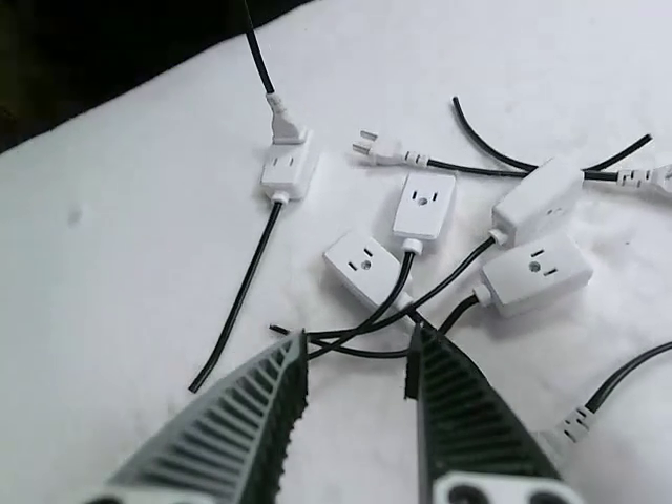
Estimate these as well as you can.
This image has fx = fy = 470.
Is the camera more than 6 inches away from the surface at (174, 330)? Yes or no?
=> yes
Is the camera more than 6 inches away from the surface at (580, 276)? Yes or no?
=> yes
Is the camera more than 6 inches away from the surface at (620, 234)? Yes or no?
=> yes
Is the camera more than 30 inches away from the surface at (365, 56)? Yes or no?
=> no
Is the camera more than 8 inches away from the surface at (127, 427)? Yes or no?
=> yes
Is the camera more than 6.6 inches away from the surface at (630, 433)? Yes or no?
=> yes
